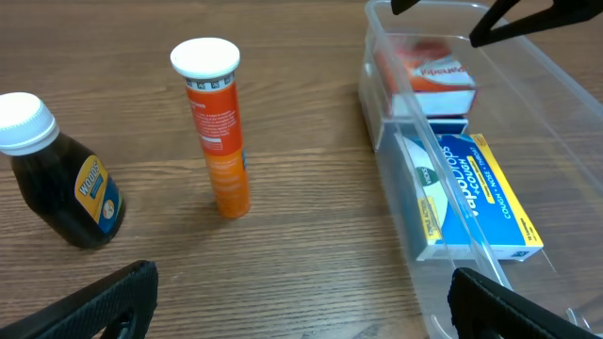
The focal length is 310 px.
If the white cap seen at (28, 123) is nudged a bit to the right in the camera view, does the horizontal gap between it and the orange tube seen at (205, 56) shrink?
yes
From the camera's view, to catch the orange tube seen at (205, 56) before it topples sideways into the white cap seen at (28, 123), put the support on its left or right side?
left
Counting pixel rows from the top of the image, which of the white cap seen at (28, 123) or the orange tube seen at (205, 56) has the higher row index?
the white cap
